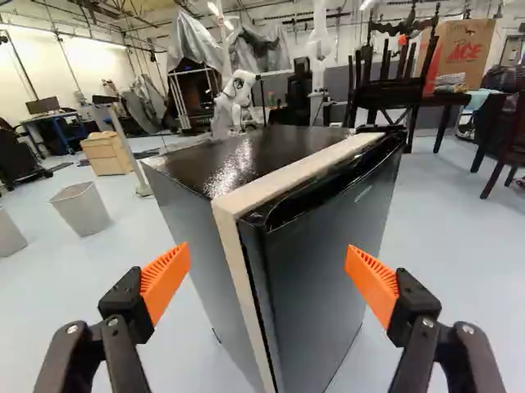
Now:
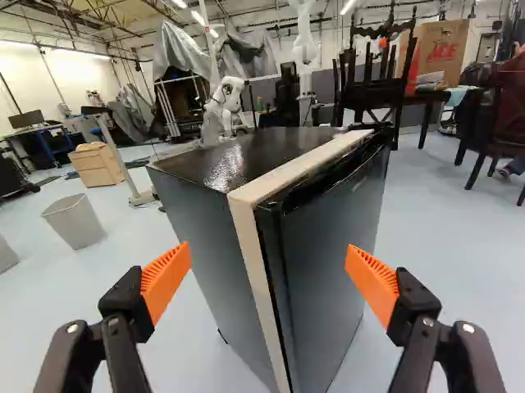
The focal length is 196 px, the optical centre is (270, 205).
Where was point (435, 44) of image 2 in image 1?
[457, 44]
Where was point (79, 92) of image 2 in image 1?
[95, 81]
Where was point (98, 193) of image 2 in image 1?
[107, 182]
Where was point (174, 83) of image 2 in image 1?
[187, 75]
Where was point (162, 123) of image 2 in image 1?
[173, 115]
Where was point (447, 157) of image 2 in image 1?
[463, 164]
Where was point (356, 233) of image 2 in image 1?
[357, 245]
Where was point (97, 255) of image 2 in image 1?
[101, 244]
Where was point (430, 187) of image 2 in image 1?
[442, 194]
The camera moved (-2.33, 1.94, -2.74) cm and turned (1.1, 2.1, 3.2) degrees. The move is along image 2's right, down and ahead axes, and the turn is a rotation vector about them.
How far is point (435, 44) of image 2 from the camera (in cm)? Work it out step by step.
In image 1: (457, 44)
Lens distortion: too large to triangulate
Estimated depth ≈ 187.6 cm
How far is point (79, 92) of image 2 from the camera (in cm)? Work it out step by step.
In image 1: (95, 81)
Lens distortion: too large to triangulate
Estimated depth ≈ 612.4 cm
